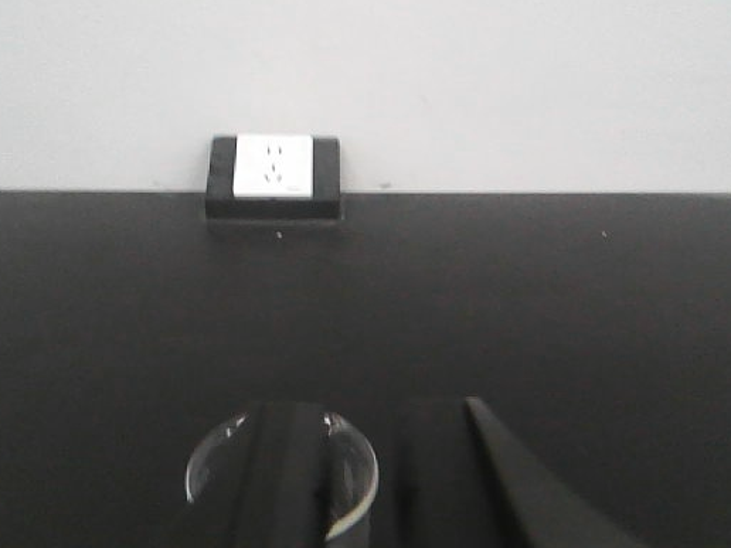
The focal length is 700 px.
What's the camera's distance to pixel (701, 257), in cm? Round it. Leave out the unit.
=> 70
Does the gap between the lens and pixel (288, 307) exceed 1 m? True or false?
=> false
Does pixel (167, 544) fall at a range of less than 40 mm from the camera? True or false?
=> false
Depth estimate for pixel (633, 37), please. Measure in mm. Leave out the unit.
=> 775
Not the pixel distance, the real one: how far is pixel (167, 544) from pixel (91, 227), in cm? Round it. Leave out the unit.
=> 71
